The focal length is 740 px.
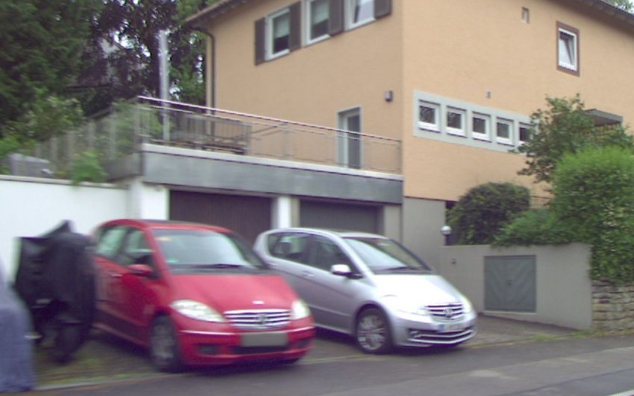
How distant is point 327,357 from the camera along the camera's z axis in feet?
29.6

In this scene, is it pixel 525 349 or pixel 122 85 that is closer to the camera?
pixel 525 349

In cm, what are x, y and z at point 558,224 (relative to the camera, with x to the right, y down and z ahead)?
(453, 48, 1387)

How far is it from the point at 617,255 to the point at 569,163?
1.90 m

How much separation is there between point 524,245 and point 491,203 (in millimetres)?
1107

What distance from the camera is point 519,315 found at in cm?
1459

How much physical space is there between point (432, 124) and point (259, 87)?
606cm

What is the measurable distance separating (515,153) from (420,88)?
3.88 metres

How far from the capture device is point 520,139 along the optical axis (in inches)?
789

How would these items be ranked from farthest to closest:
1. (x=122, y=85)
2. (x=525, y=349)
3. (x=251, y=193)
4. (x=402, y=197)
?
(x=122, y=85)
(x=402, y=197)
(x=251, y=193)
(x=525, y=349)

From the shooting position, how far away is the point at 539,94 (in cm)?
2072

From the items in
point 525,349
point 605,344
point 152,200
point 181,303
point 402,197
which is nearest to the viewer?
point 181,303

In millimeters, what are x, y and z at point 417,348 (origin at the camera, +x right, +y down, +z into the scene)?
(1384, 1991, 10067)

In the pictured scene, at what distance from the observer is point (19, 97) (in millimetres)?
24581

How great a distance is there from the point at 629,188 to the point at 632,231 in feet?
2.58

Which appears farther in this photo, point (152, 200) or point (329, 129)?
point (329, 129)

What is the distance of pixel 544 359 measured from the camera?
940cm

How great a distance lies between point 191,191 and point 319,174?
2.93 m

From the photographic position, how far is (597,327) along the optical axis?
13232mm

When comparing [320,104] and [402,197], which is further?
[320,104]

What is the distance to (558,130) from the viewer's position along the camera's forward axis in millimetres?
16695

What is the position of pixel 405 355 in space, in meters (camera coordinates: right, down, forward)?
(1.13, 1.93, 9.37)

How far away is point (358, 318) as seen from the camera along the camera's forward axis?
999cm
